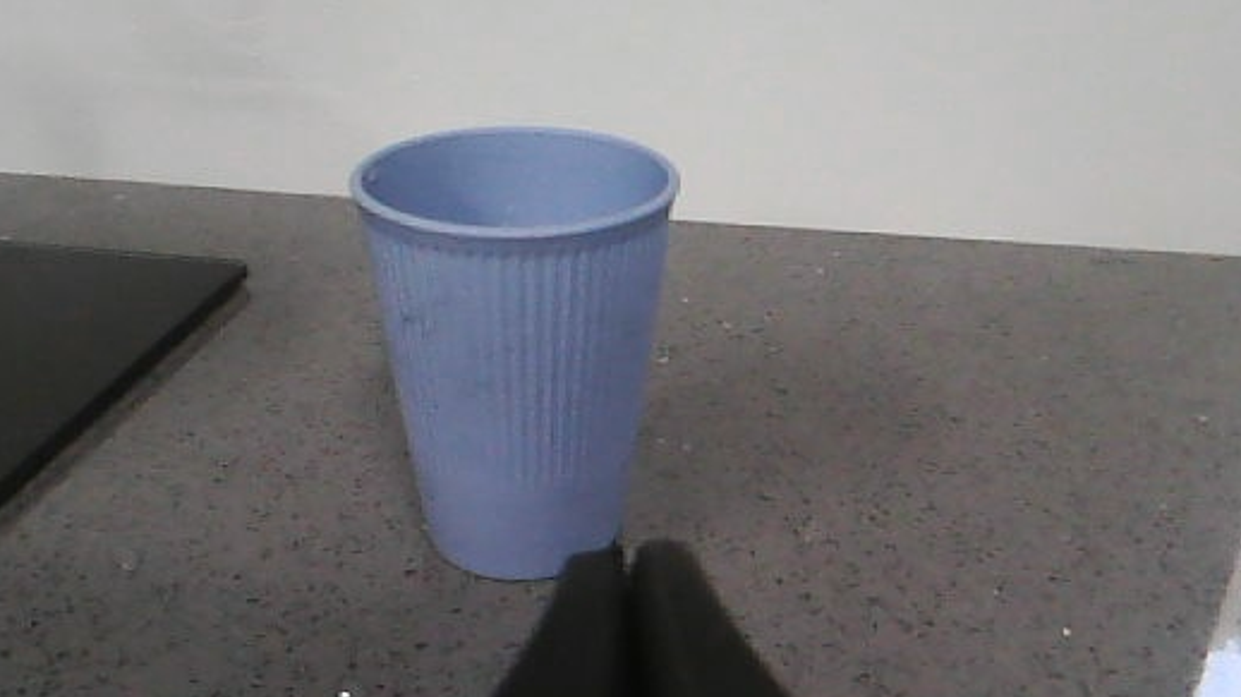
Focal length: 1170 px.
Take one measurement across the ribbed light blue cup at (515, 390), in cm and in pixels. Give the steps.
True size ≈ 12.3 cm
Edge pixels: (515, 128), (515, 578)
Size in pixels = 578 − 128 = 450 px
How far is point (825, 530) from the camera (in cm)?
34.1
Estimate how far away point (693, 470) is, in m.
0.369
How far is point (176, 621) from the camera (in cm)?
30.1
